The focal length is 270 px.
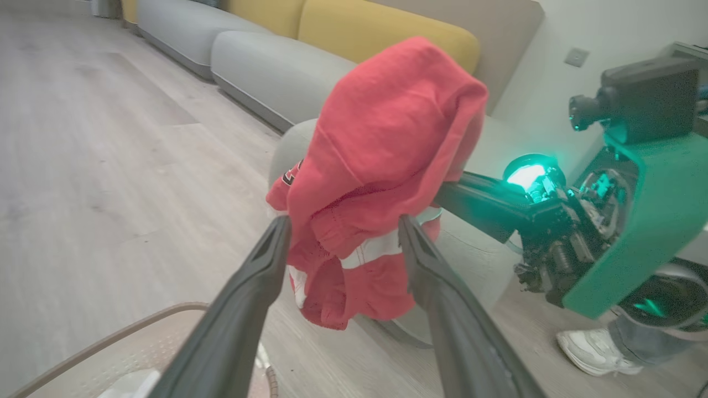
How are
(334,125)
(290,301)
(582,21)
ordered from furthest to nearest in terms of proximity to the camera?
(582,21)
(290,301)
(334,125)

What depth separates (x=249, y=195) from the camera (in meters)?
0.927

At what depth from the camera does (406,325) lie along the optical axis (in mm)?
522

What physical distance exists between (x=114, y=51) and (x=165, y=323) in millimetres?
2307

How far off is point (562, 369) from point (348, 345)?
23.19 inches

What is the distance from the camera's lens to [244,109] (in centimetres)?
154.8

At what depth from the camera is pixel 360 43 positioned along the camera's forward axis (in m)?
1.625

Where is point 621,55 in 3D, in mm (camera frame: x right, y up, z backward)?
(1412, 705, -1325)

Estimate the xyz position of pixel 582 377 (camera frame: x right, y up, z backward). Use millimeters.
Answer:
(615, -501, -675)

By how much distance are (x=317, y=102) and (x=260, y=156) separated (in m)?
0.338

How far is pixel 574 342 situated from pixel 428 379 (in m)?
0.452

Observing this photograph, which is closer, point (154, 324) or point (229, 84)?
point (154, 324)

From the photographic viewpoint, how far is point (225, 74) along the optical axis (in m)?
1.544

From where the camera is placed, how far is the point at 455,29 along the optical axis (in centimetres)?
138.5

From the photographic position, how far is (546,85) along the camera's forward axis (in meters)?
1.576

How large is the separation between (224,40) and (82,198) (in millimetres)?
1174

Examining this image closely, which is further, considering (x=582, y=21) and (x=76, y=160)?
(x=582, y=21)

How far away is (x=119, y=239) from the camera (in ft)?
2.158

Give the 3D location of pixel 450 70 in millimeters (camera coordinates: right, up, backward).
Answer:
(48, 58, -129)

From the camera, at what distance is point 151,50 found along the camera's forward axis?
6.804 feet

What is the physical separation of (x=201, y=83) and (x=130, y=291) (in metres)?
1.572

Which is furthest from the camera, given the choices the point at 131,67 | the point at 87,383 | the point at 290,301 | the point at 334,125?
the point at 131,67

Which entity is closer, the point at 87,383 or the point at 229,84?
the point at 87,383
